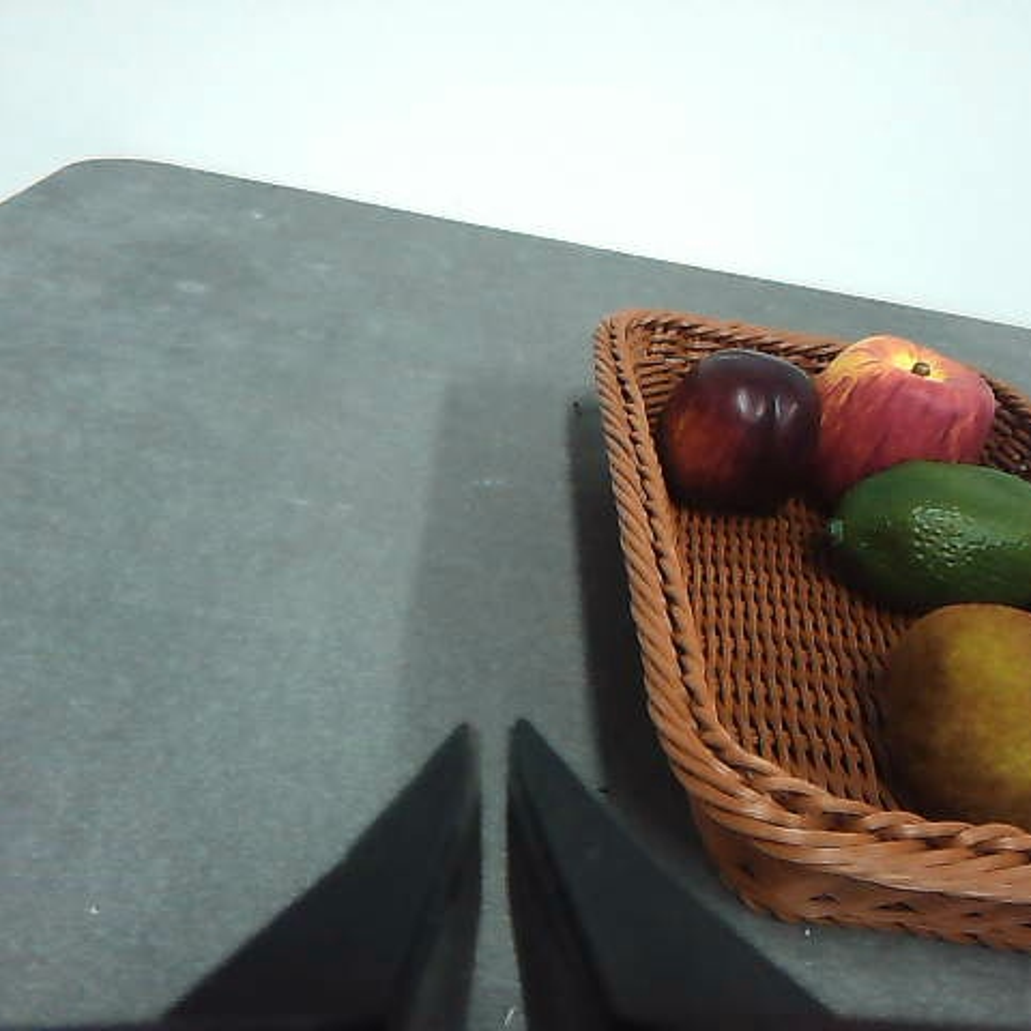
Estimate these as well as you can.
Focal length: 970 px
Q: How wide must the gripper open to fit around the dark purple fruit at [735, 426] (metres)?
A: 0.061 metres.
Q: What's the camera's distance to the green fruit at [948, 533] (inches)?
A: 13.1 inches.
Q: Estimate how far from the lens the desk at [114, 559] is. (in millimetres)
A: 315 millimetres.
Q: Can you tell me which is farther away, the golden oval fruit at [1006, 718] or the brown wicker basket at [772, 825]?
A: The golden oval fruit.
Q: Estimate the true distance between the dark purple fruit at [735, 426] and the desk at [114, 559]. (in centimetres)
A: 22.4 centimetres.
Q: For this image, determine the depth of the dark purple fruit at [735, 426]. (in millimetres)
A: 366 millimetres.
